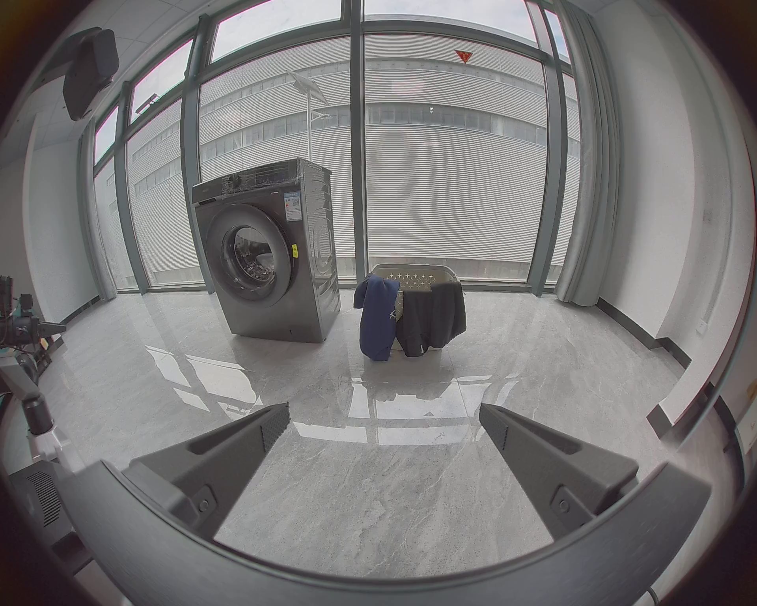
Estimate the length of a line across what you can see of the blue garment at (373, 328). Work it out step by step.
Physical size ≈ 34.7 cm
Edges: (371, 359), (377, 276)
Apparent size = √((377 − 371)² + (359 − 276)²) = 83 px
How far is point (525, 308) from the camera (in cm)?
129.9
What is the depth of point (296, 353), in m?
0.942
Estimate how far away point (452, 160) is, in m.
1.221
